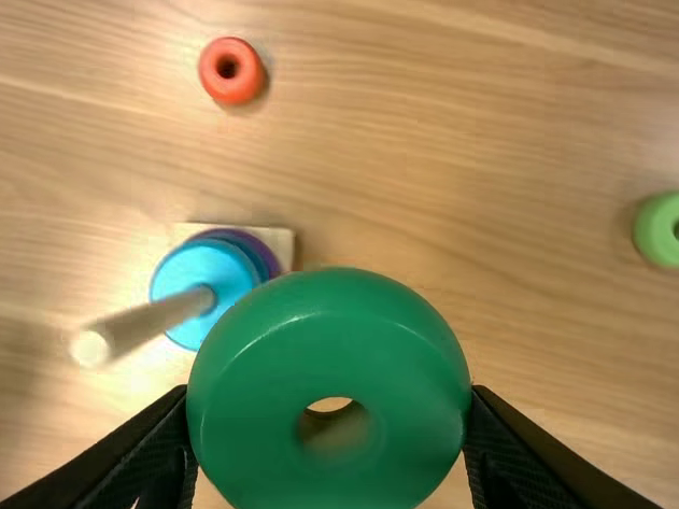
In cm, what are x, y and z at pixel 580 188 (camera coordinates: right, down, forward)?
(17.8, -4.8, 30.9)

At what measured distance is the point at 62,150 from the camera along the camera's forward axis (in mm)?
297

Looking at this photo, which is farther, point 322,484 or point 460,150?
point 460,150

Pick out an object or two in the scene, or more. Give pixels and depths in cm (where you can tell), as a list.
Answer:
- peg (156, 322): 14.8 cm
- dark green ring (242, 351)

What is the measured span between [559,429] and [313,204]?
0.827ft

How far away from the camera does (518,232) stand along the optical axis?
30.9 centimetres

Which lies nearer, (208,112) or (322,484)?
(322,484)

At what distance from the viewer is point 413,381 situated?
7.8 cm

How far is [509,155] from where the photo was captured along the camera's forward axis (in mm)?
306

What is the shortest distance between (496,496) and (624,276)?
29.8cm

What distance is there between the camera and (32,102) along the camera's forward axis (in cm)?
29.4

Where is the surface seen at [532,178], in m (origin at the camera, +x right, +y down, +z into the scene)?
(0.141, -0.056, 0.308)

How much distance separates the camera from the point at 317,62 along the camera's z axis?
0.980 ft

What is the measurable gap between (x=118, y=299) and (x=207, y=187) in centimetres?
10.6

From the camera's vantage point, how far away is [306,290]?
7.8cm

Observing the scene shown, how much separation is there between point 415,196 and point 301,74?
12.0 centimetres

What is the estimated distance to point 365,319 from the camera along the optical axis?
0.074 meters

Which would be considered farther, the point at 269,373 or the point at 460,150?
the point at 460,150
